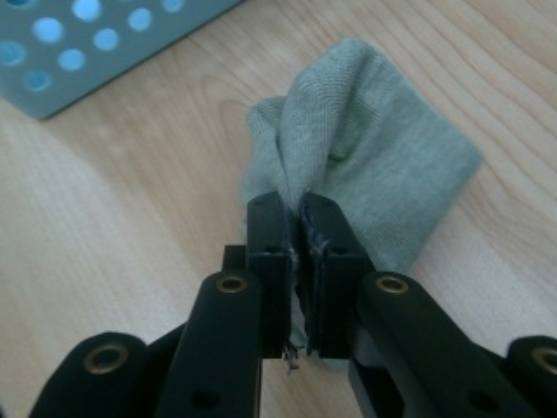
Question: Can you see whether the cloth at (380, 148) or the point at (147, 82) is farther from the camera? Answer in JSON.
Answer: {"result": "point at (147, 82)"}

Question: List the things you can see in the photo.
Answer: gripper, folded fabric, basket with holes, wooden surface

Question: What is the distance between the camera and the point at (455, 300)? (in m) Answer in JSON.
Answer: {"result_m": 0.133}

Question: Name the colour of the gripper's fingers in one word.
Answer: black

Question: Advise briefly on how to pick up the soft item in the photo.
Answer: pinch a fold and lift gently

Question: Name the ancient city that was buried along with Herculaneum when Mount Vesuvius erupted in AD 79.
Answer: Pompeii was buried along with Herculaneum in that eruption.

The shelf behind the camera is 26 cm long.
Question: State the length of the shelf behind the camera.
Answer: 26 cm

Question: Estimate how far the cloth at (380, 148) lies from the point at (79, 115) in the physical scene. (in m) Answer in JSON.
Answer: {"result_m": 0.122}

